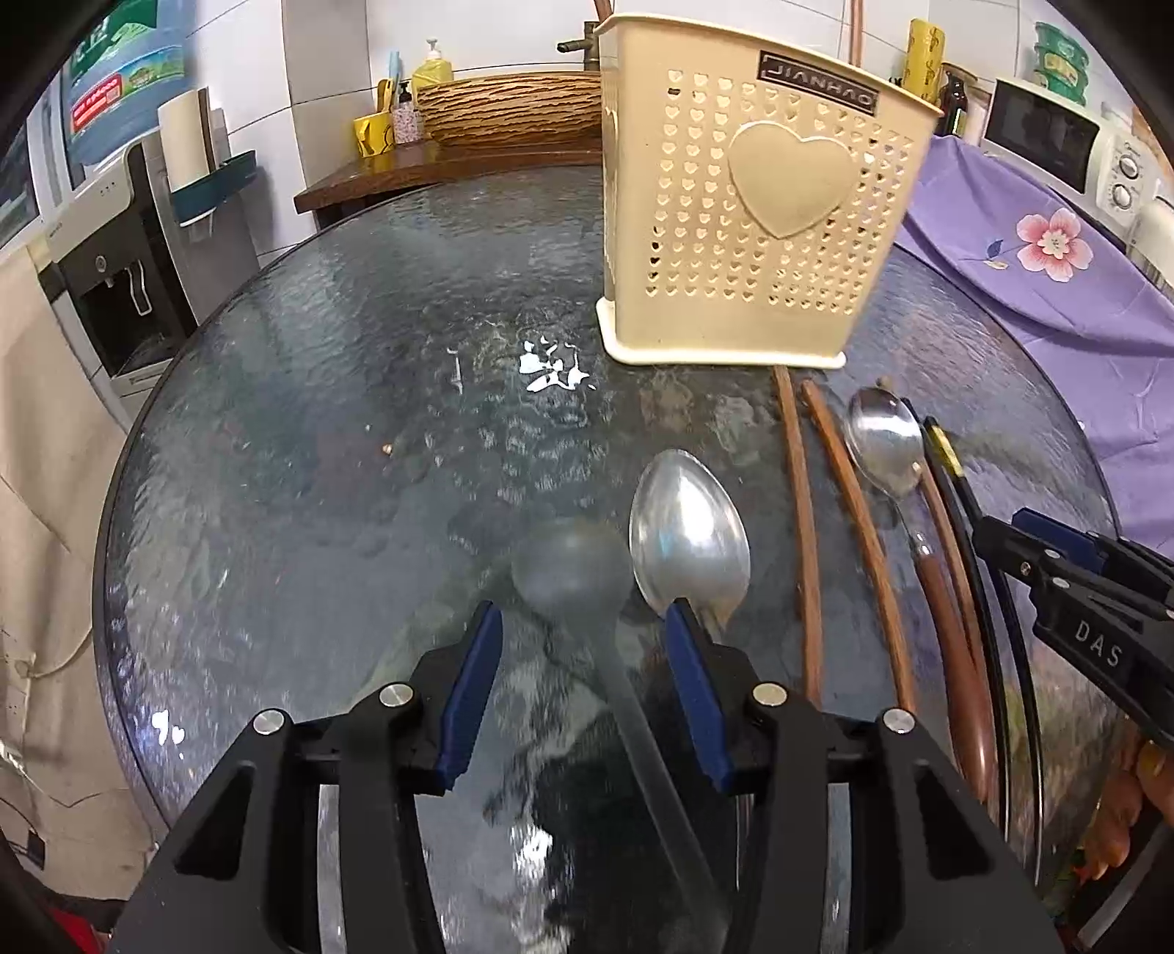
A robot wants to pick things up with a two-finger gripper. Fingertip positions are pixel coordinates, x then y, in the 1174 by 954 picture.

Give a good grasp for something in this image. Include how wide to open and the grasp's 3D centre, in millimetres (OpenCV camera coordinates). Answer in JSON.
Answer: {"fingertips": [[596, 532], [774, 538]], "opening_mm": 61, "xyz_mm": [34, 14, 144]}

